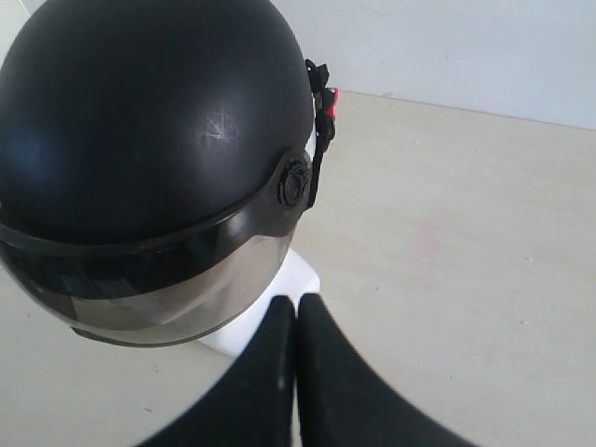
(1) What depth does the camera see the point at (x=125, y=405) at? Answer in cm.
Solution: 51.3
(2) Camera-to-point at (x=314, y=412) range? Answer in cm.
Solution: 7.2
(3) What distance separates the point at (x=418, y=184) from the camera? Answer in cm.
Solution: 65.7
(4) please estimate depth for the point at (x=218, y=348)
Answer in cm.
Solution: 50.0
(5) The point at (x=125, y=405) is how far from the point at (x=516, y=321)? Answer in cm.
Solution: 44.4
(6) Guess how far the point at (x=469, y=147) is from the lens. Answer in cm.
Solution: 68.8
(7) I'd like the distance from the camera to the point at (x=568, y=255). Answer in cm.
Solution: 55.7
